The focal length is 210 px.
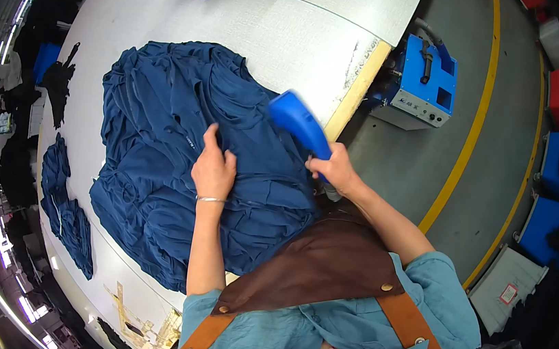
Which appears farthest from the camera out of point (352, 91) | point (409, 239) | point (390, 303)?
point (352, 91)

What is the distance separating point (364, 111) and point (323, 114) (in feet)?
2.413

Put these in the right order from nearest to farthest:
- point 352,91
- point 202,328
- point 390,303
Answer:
point 390,303 < point 202,328 < point 352,91

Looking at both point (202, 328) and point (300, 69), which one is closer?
point (202, 328)

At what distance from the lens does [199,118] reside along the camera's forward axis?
0.394 m

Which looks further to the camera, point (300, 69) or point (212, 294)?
point (300, 69)

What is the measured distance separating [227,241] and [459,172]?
61.01 inches

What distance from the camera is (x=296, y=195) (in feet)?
1.347

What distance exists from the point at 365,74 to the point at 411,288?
1.500 ft

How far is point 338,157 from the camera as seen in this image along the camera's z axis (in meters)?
0.372

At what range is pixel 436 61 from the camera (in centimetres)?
58.4

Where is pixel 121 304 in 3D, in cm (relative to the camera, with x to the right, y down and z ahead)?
(-99.4, 83.1, 85.0)

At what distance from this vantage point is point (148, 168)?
0.460 metres

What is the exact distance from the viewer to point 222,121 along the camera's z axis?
0.421m

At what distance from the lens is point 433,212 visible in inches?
46.60

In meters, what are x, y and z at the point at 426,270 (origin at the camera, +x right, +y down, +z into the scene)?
(0.238, 0.155, 0.251)

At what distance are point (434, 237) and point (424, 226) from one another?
152 millimetres

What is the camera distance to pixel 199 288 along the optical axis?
1.070 ft

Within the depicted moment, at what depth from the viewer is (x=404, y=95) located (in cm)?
66.1

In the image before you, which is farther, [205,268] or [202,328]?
[205,268]

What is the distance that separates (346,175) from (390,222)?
0.397ft

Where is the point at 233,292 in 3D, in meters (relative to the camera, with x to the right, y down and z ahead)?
(-0.068, 0.175, 0.272)

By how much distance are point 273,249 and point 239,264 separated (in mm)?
87
